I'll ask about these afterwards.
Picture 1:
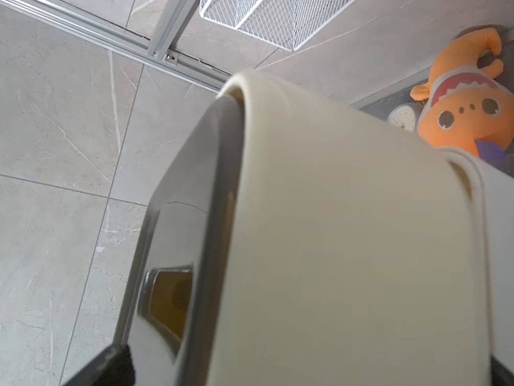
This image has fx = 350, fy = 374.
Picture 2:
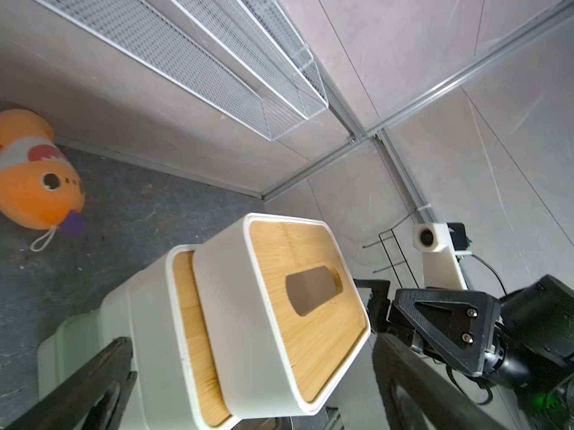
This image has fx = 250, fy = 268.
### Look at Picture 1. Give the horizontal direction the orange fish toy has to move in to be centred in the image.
Left

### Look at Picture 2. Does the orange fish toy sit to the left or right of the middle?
Left

